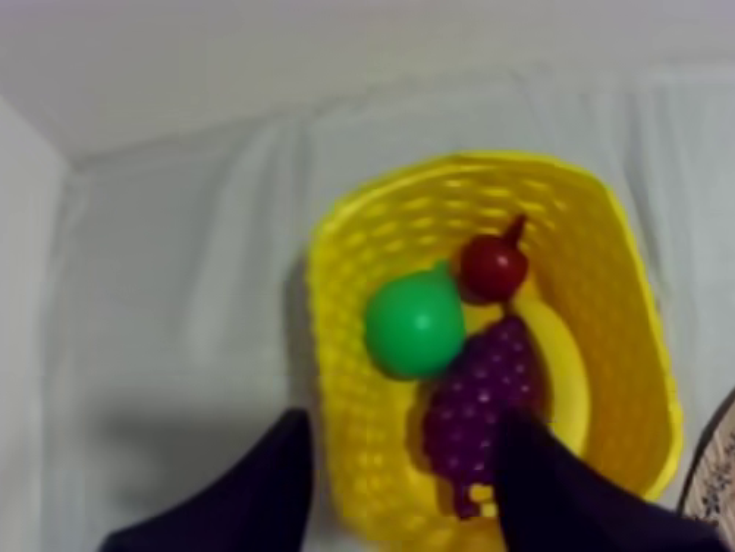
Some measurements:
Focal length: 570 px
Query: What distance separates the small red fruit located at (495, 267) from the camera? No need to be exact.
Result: 39 centimetres.
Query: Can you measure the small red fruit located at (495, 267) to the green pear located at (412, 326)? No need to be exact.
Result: 7 centimetres.
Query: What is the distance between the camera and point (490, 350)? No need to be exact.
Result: 37 centimetres.
